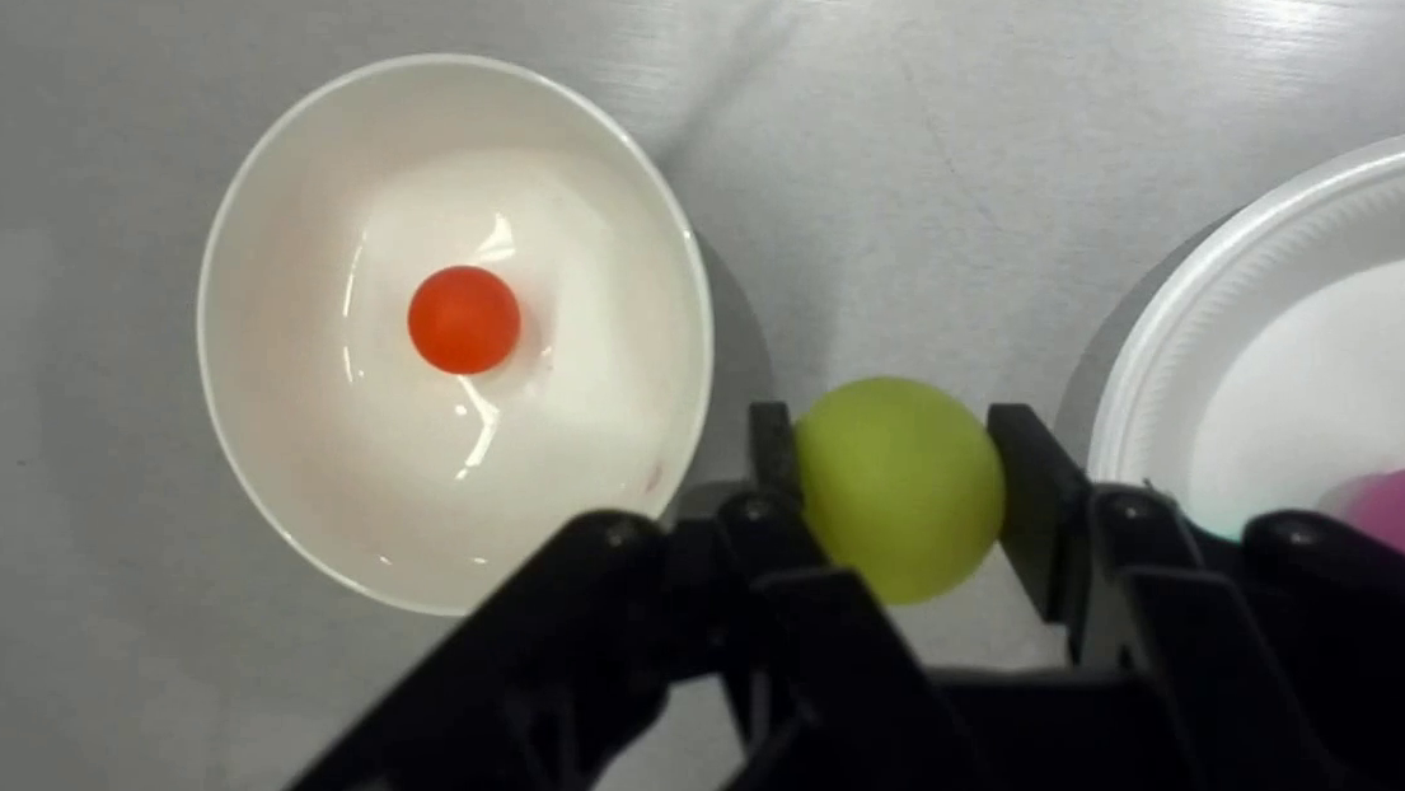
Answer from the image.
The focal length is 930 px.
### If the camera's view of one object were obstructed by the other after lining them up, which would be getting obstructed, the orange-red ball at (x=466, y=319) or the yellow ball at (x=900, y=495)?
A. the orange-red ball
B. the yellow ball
A.

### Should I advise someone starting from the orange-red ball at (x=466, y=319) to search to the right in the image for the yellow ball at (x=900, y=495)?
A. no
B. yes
B.

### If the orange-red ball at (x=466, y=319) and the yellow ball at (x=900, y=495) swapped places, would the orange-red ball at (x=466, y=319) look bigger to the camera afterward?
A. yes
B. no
A.

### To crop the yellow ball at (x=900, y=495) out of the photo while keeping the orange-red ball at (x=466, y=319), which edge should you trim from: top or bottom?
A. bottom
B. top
A.

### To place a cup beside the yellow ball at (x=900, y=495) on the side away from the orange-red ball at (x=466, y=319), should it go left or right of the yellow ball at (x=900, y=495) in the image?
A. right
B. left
A.

